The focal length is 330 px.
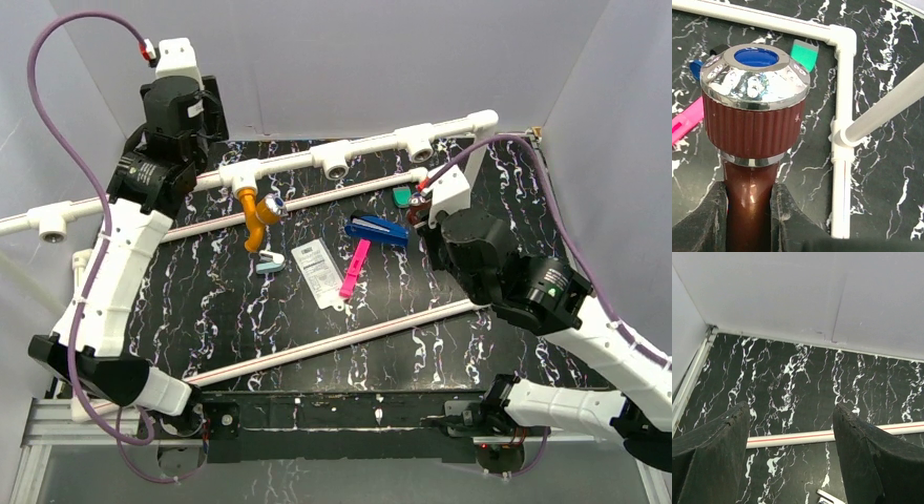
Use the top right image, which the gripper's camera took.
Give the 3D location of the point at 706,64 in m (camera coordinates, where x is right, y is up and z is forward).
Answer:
(-0.031, 0.020, 0.111)

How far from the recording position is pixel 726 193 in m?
0.126

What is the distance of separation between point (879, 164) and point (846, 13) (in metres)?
0.285

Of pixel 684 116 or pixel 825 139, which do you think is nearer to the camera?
pixel 684 116

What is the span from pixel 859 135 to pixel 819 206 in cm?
11.9

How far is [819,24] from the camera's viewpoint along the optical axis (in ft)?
1.895

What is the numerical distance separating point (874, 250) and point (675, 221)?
43.4 cm

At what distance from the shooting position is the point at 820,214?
48.1 cm

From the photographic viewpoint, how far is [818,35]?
1.875 feet

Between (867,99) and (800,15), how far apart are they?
18.7 centimetres

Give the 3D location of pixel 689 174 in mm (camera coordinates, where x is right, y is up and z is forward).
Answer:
(-149, -67, 445)

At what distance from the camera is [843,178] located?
48.4cm

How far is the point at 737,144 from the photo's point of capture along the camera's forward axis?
0.110 metres

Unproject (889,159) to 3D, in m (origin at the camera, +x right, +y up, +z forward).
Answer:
(0.147, -0.055, 0.549)

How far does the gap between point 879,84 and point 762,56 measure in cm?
51.1

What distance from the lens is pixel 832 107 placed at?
551 millimetres

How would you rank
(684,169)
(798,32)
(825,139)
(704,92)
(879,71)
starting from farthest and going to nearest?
1. (879,71)
2. (798,32)
3. (825,139)
4. (684,169)
5. (704,92)

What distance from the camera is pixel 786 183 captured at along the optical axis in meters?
0.482

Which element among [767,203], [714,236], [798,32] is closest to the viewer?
[714,236]

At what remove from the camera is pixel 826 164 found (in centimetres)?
51.3

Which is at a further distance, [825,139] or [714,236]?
[825,139]

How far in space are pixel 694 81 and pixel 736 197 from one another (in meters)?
0.404

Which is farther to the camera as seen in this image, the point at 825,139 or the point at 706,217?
the point at 825,139
